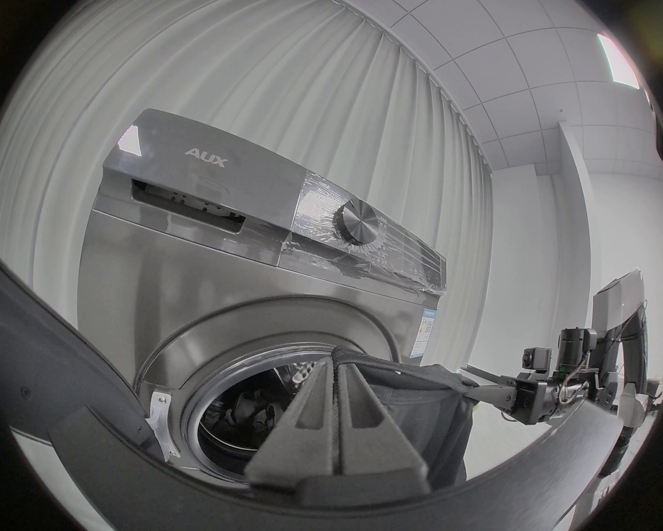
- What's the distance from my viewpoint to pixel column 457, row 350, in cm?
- Approx. 148.5 cm.
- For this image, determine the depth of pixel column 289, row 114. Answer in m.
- Approx. 0.598 m.
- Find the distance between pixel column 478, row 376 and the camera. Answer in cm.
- Approx. 157.9 cm.
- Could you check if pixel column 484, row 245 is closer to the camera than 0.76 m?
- No.
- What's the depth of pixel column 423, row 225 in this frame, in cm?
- Approx. 98.6 cm.
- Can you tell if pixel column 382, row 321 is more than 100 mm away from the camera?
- Yes.
